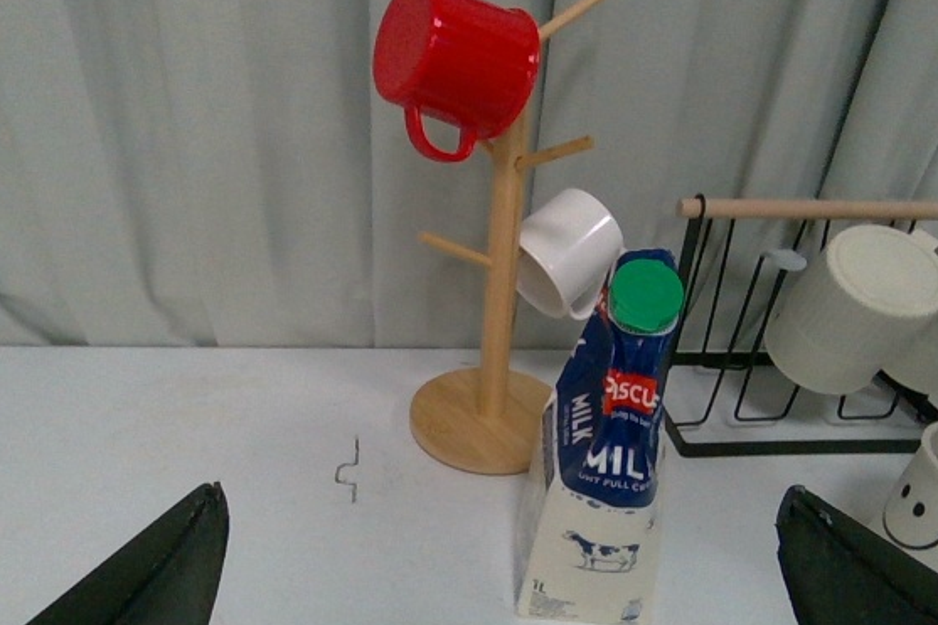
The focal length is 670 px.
Turning the picture a quarter turn counterclockwise, is the cup then below or above the green cap @ (644, 288)?
below
If I put my fingers on the left side of the green cap @ (644, 288), from the camera's view, are they between the green cap @ (644, 288) and the cup?
yes
